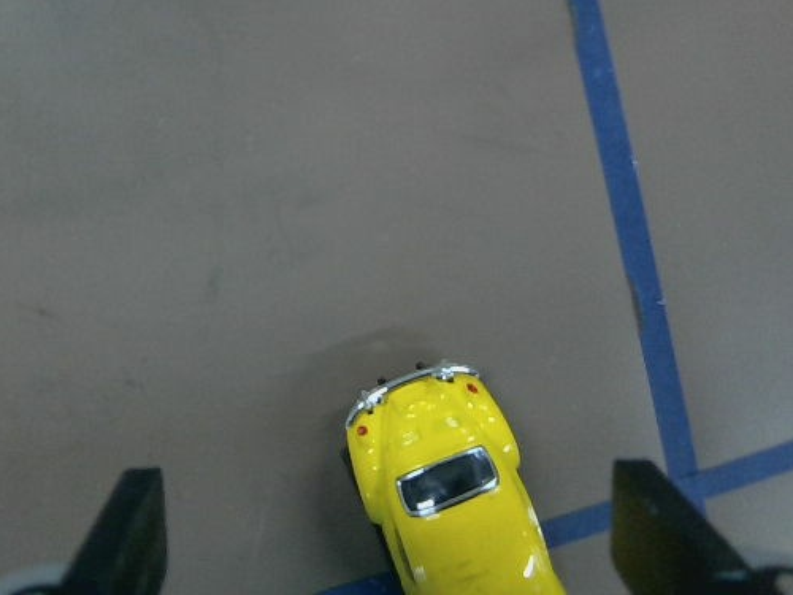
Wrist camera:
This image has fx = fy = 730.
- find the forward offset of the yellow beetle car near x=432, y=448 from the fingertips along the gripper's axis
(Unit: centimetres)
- 3.7 centimetres
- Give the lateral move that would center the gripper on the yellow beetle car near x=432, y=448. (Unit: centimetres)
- right: 1.6 centimetres
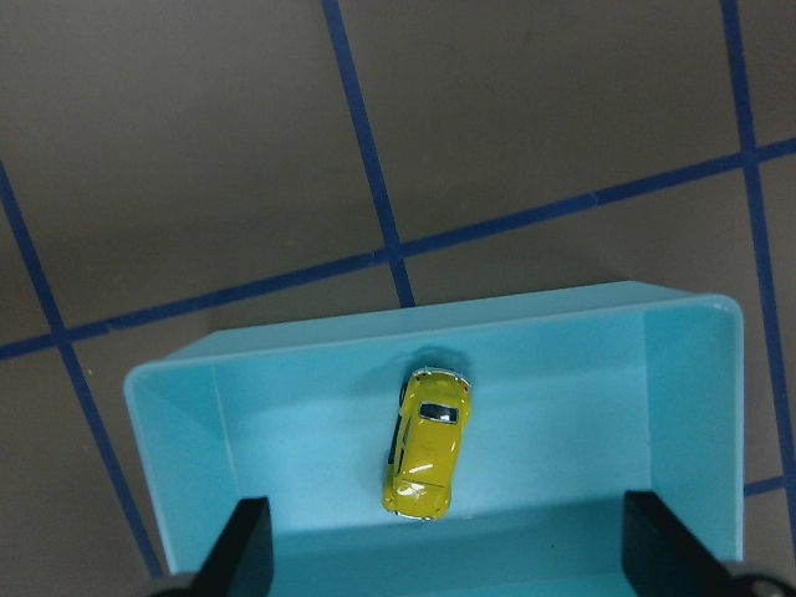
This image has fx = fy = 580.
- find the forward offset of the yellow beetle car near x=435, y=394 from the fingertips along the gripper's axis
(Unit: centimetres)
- 20.3 centimetres
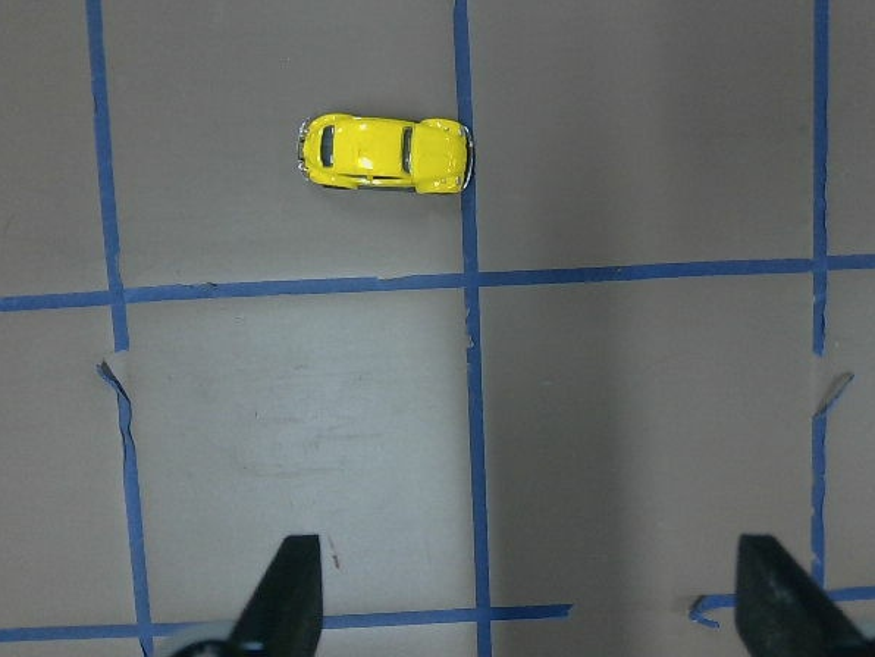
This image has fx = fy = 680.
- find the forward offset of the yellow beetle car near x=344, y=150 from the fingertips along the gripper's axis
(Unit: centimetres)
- 27.8 centimetres
